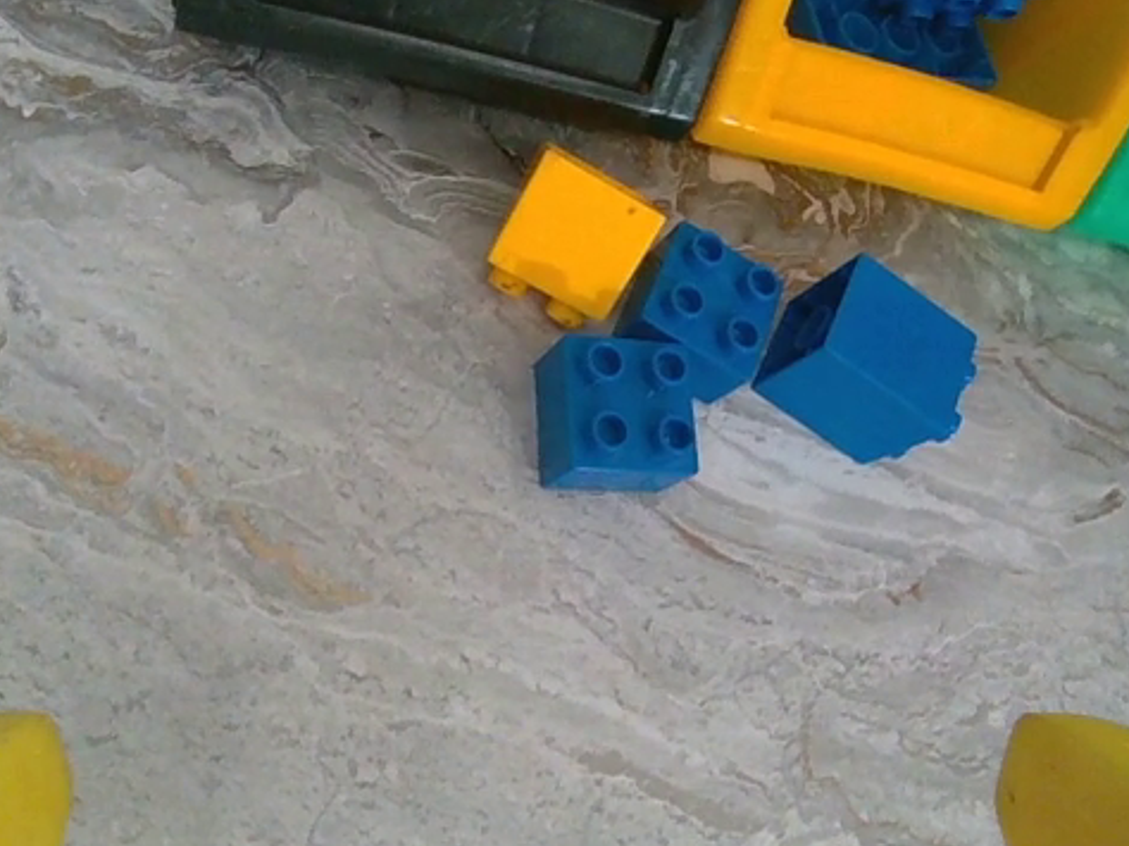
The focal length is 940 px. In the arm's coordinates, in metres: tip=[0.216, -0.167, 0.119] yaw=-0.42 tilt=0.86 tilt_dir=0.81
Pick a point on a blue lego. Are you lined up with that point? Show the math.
Blue lego: pixel (870, 365)
Going straight down, the gripper lands at: (343, 765)
Offset right in the image ≈ 0.113 m
Offset up in the image ≈ 0.089 m
Image right, in the arm's axes = (cos(yaw), sin(yaw)) = (cos(-0.42), sin(-0.42)) = (0.913, -0.408)
Image up, in the arm's axes = (-sin(yaw), cos(yaw)) = (0.408, 0.913)
Move = offset right * image right + offset up * image up = 0.113 * (0.913, -0.408) + 0.089 * (0.408, 0.913) = (0.139, 0.035) m
New position = tip + move = (0.216, -0.167) + (0.139, 0.035) = (0.355, -0.132) m
Length of the move = sqrt(0.139^2 + 0.035^2) = 0.143 m
Lined up (within 0.02 m)? 0.143 >= 0.02, so no
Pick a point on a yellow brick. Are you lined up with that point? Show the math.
Yellow brick: pixel (579, 234)
Going straight down, the gripper lands at: (343, 765)
Offset right in the image ≈ 0.042 m
Offset up in the image ≈ 0.114 m
Image right, in the arm's axes = (cos(yaw), sin(yaw)) = (cos(-0.42), sin(-0.42)) = (0.913, -0.408)
Image up, in the arm's axes = (-sin(yaw), cos(yaw)) = (0.408, 0.913)
Move = offset right * image right + offset up * image up = 0.042 * (0.913, -0.408) + 0.114 * (0.408, 0.913) = (0.085, 0.087) m
New position = tip + move = (0.216, -0.167) + (0.085, 0.087) = (0.301, -0.080) m
Length of the move = sqrt(0.085^2 + 0.087^2) = 0.122 m
Lined up (within 0.02 m)? 0.122 >= 0.02, so no
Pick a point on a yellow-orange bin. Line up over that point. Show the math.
Yellow-orange bin: pixel (1018, 153)
Going straight down, the gripper lands at: (343, 765)
Offset right in the image ≈ 0.164 m
Offset up in the image ≈ 0.154 m
Image right, in the arm's axes = (cos(yaw), sin(yaw)) = (cos(-0.42), sin(-0.42)) = (0.913, -0.408)
Image up, in the arm's axes = (-sin(yaw), cos(yaw)) = (0.408, 0.913)
Move = offset right * image right + offset up * image up = 0.164 * (0.913, -0.408) + 0.154 * (0.408, 0.913) = (0.213, 0.074) m
New position = tip + move = (0.216, -0.167) + (0.213, 0.074) = (0.429, -0.093) m
Length of the move = sqrt(0.213^2 + 0.074^2) = 0.225 m
Lined up before moving (within 0.02 m)? 0.225 >= 0.02, so no
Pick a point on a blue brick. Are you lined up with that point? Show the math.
Blue brick: pixel (610, 396)
Going straight down, the gripper lands at: (343, 765)
Offset right in the image ≈ 0.051 m
Offset up in the image ≈ 0.077 m
Image right, in the arm's axes = (cos(yaw), sin(yaw)) = (cos(-0.42), sin(-0.42)) = (0.913, -0.408)
Image up, in the arm's axes = (-sin(yaw), cos(yaw)) = (0.408, 0.913)
Move = offset right * image right + offset up * image up = 0.051 * (0.913, -0.408) + 0.077 * (0.408, 0.913) = (0.078, 0.049) m
New position = tip + move = (0.216, -0.167) + (0.078, 0.049) = (0.294, -0.118) m
Length of the move = sqrt(0.078^2 + 0.049^2) = 0.092 m
Lined up (within 0.02 m)? 0.092 >= 0.02, so no
